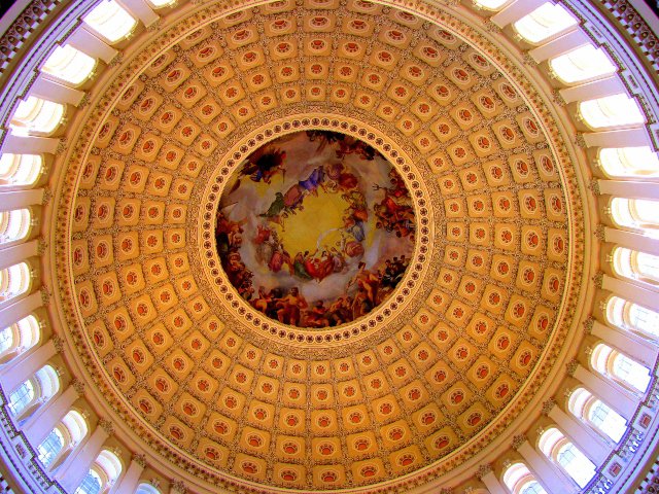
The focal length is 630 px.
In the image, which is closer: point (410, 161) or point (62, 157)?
point (62, 157)

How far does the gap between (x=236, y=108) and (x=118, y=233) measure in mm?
7166

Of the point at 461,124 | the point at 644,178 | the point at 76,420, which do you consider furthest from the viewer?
the point at 461,124

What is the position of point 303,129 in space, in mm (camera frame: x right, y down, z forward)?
(-1161, -5215, 27719)

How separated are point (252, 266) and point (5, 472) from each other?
617 inches

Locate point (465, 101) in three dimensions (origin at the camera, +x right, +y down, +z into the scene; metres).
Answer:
(5.45, -5.82, 25.03)

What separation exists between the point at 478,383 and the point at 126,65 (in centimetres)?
1860

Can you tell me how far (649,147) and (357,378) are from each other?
16.4 meters

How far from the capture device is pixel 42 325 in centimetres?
2130

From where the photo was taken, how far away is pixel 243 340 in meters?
29.0

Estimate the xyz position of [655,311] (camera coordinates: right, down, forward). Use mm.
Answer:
(9719, 1919, 18688)

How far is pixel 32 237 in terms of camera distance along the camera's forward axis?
2062 centimetres

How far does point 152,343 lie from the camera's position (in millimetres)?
26953

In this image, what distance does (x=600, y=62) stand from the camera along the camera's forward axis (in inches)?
690

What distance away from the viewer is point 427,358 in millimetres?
28422

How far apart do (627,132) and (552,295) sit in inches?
355

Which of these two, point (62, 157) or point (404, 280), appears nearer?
point (62, 157)

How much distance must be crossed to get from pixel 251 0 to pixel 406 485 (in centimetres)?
1897

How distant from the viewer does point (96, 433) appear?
73.0 ft

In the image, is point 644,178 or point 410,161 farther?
point 410,161

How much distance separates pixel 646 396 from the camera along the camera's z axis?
18.1m

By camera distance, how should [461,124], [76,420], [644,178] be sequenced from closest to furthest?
[644,178] < [76,420] < [461,124]

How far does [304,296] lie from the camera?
3108cm
